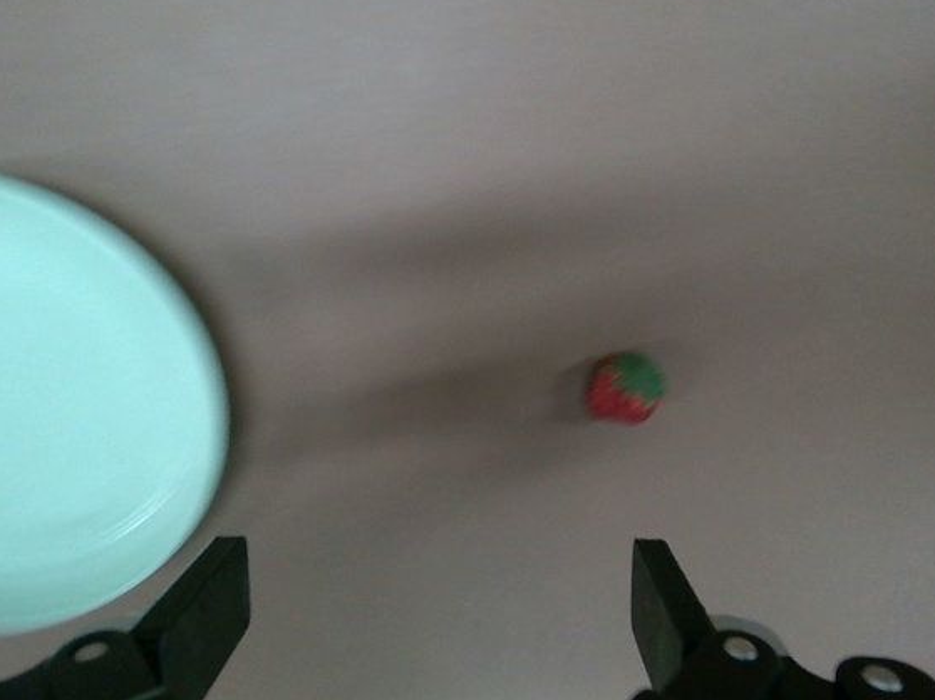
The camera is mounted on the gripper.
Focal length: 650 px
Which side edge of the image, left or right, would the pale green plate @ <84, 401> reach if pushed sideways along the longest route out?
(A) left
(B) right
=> (B)
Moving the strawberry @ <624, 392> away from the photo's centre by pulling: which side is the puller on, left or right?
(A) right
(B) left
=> (A)
